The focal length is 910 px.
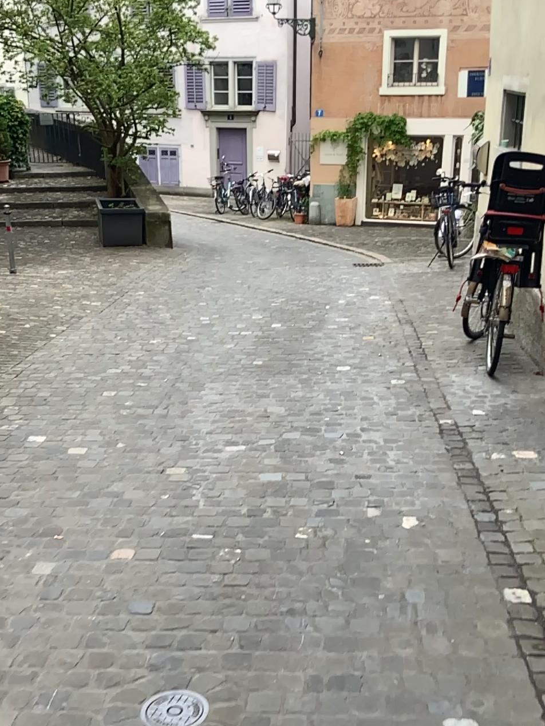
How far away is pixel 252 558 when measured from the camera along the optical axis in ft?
11.0

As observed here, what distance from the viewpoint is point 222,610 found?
9.84 feet

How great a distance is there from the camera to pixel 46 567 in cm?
332

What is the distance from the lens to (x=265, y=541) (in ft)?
11.5

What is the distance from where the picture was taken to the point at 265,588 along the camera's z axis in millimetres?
3135

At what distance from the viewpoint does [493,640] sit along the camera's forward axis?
2.78m

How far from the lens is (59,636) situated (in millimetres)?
2852

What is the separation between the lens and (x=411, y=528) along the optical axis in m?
3.59

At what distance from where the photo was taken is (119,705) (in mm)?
2494
